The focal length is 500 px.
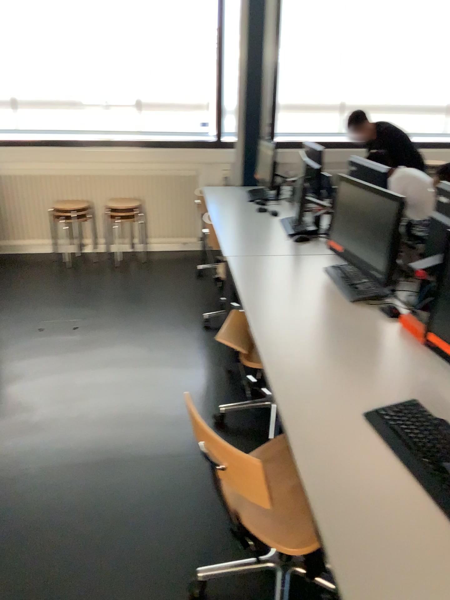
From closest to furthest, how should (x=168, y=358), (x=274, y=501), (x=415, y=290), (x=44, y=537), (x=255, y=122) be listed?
(x=274, y=501) < (x=44, y=537) < (x=415, y=290) < (x=168, y=358) < (x=255, y=122)

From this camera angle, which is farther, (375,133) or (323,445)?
(375,133)

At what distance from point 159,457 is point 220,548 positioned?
571 millimetres

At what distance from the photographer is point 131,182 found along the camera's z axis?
196 inches

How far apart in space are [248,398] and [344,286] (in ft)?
2.81

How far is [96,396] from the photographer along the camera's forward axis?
9.06 ft

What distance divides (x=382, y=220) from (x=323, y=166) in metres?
2.53

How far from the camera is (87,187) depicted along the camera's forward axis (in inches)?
193

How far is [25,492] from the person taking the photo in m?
2.10

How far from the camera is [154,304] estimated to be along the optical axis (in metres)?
3.95

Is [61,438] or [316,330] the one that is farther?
[61,438]

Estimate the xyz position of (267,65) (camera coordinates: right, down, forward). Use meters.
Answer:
(0.39, -2.07, 4.52)

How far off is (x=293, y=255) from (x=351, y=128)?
2.14m

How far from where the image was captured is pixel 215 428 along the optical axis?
8.36 ft

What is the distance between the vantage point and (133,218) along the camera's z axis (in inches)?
190

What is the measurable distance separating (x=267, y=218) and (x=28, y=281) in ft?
7.21

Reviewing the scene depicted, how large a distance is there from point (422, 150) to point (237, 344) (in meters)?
2.89

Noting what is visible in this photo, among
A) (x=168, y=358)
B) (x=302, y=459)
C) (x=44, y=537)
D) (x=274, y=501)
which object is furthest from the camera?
(x=168, y=358)

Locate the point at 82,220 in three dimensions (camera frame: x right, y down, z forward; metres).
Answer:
(-1.37, -0.71, 4.82)

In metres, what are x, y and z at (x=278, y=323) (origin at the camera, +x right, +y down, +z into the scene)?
(0.22, 0.12, 1.99)

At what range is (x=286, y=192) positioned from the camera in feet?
14.1

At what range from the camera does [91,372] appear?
299cm

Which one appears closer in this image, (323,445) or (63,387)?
(323,445)
